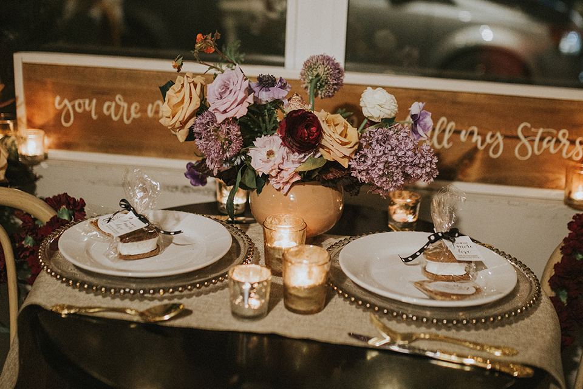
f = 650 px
Measure the gold fork for me, longest side. I need it in m. Reply in plain English.
0.197 m, roughly.

What depth does the camera see the flower arrangement at (291, 130) at in m? Reply in plain English.
Approximately 0.980 m.

Which has the lower depth value, the white plate at (400, 275) or the gold fork? Reply in plain English.
Going with the gold fork.

Give me the longest visible dimension of the gold spoon. I need it in m. Reply in plain English.
0.177 m or so.

Range to the gold knife in m? Reply in plain English.
Around 0.826 m.

How long would the flower arrangement at (291, 130) be if I held it up to a ruler in m? Reply in plain English.
It comes to about 0.438 m.

real length of the white plate at (400, 275) in m? Reply in plain English.
0.277 m end to end.

Whats the length of the silver charger plate at (138, 283)
I need it in m. Reply in plain English.
around 0.295 m

